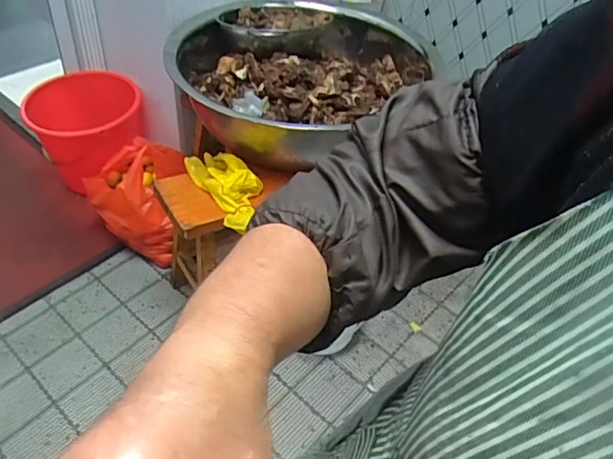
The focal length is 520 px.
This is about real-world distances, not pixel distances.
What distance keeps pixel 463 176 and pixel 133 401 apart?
0.19 meters

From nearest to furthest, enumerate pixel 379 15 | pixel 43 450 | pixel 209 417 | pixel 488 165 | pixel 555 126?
pixel 209 417
pixel 555 126
pixel 488 165
pixel 43 450
pixel 379 15

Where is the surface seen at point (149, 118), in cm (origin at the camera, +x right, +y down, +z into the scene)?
(-58.3, -41.4, 192.3)

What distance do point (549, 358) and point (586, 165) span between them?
79 millimetres

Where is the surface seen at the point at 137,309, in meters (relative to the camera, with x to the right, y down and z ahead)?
(-0.514, 0.244, 1.574)

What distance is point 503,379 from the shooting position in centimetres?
22.6

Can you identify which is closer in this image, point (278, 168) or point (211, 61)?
point (278, 168)

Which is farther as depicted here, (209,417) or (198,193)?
(198,193)

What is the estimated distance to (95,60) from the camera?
2194 millimetres

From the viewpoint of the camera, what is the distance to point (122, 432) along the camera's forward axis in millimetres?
159

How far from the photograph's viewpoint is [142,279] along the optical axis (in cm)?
167.3

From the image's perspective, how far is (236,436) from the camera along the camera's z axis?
179 mm

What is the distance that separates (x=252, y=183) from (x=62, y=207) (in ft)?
3.43

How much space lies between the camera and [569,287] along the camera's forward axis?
204 mm

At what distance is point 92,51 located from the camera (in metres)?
2.15

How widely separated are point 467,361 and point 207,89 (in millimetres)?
1296

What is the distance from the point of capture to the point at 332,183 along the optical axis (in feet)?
0.98

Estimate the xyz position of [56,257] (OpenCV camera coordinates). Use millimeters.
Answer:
(-876, 100, 1815)

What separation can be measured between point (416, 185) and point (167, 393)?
183 millimetres

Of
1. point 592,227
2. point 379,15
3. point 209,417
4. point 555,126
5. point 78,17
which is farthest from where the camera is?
point 78,17

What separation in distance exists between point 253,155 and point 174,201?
0.787 ft

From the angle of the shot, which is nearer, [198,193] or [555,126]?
[555,126]

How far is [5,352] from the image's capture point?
147.2cm
